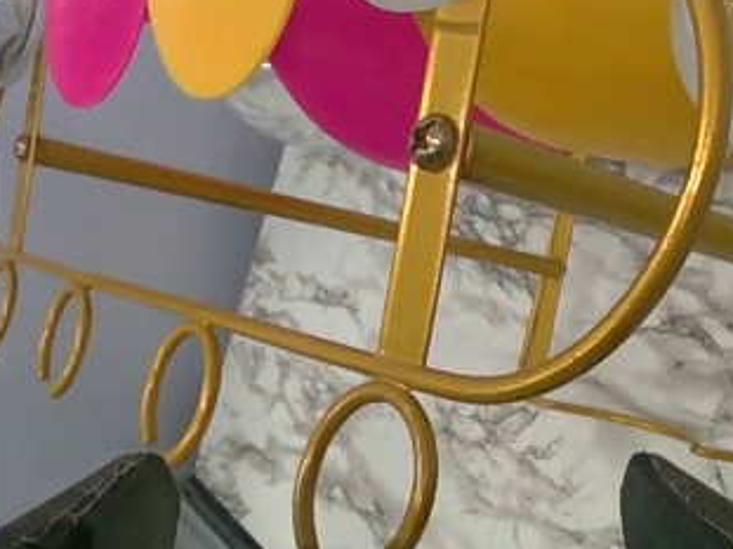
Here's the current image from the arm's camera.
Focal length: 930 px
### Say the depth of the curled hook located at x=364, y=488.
690 millimeters

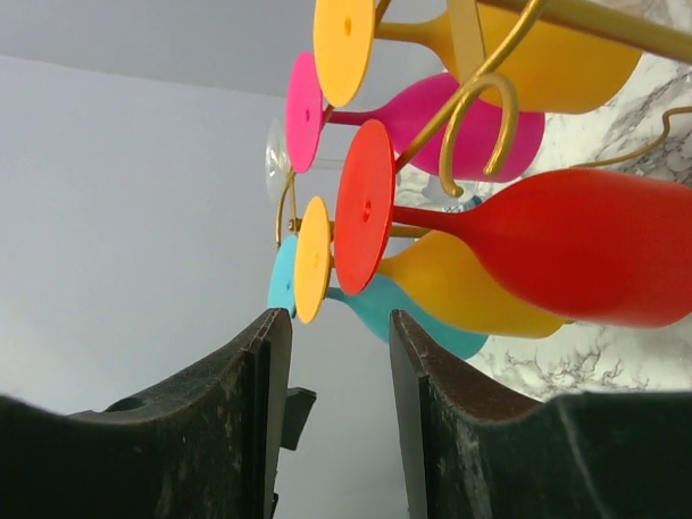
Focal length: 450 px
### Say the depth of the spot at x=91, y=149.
750 millimeters

